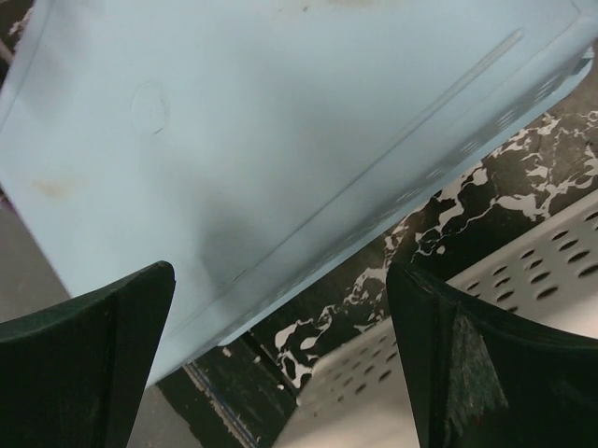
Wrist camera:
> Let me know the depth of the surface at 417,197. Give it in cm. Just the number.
19.9
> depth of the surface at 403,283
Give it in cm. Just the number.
13.0
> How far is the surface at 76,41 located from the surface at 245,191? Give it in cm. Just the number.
11.7
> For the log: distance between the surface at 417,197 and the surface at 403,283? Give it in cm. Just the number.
8.2
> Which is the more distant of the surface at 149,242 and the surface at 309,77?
surface at 149,242
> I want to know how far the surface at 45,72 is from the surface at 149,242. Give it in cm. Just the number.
10.6
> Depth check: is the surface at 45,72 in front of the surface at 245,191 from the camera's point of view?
No
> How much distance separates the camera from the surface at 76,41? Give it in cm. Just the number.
17.5
